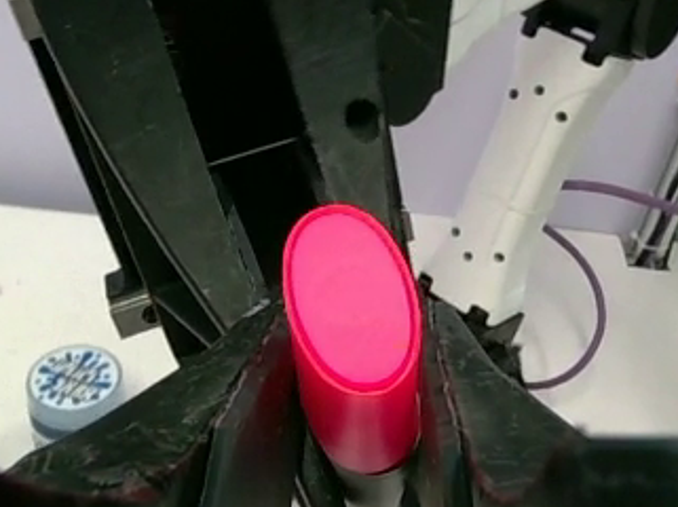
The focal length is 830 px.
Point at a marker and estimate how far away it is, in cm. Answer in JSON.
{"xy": [353, 298], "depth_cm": 11.0}
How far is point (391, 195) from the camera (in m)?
0.172
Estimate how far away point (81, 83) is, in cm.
15.5
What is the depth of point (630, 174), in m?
0.880
